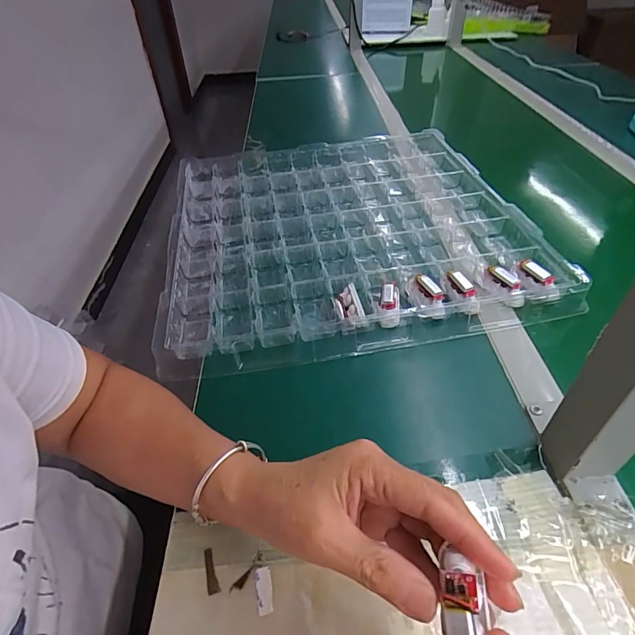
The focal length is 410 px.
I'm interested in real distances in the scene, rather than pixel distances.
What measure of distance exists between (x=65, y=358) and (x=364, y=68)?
125.3cm

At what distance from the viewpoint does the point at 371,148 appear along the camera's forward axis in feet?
2.445

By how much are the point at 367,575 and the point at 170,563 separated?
171mm

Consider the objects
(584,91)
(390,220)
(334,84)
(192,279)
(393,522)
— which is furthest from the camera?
(334,84)

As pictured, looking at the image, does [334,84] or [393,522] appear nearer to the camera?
[393,522]

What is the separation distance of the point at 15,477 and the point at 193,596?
0.138 meters

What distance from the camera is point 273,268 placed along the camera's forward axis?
1.766 feet

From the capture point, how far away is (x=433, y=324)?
440 millimetres

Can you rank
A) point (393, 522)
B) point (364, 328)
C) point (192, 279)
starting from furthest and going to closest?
point (192, 279)
point (364, 328)
point (393, 522)

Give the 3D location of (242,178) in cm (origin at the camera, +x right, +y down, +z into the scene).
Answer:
(-12.7, -23.5, 69.6)

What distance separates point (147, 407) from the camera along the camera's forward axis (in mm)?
323

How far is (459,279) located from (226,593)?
1.197 ft

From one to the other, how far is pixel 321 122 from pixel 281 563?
1.188 metres

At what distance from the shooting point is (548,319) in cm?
44.6

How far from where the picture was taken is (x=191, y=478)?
27.7 centimetres

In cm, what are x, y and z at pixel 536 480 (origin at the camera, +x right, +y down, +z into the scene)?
(17.1, 12.7, 32.2)

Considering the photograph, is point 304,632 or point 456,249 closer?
point 304,632

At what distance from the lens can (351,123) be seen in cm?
115.1

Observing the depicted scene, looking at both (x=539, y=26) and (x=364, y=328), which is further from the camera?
(x=539, y=26)

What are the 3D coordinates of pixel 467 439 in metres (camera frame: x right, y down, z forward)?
(0.128, 0.104, 0.351)

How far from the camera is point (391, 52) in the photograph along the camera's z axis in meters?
1.429

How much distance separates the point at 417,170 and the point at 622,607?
0.635 metres

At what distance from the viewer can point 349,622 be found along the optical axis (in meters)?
0.261
